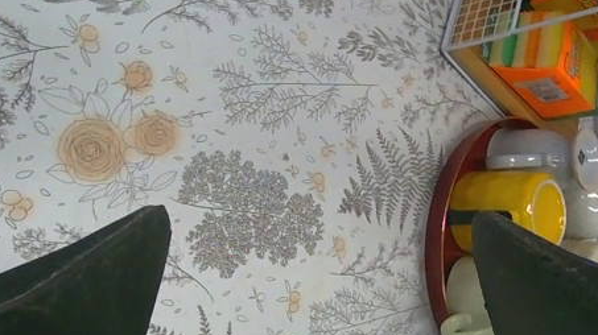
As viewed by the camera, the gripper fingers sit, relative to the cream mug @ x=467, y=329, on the left.
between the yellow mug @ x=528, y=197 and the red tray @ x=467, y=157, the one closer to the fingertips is the yellow mug.
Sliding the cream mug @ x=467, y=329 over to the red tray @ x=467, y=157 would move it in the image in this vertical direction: up.
